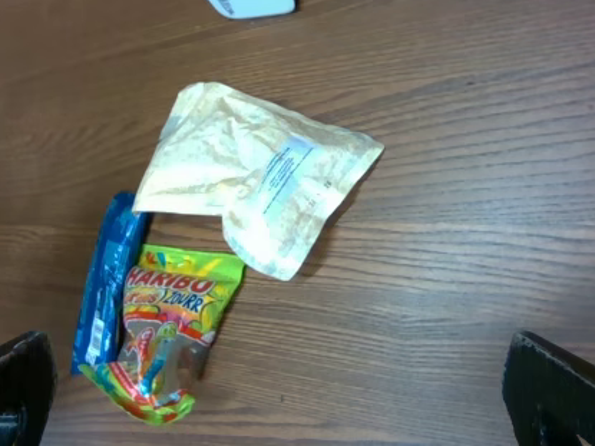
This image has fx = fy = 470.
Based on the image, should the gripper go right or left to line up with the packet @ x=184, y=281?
left
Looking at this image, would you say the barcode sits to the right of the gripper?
nope
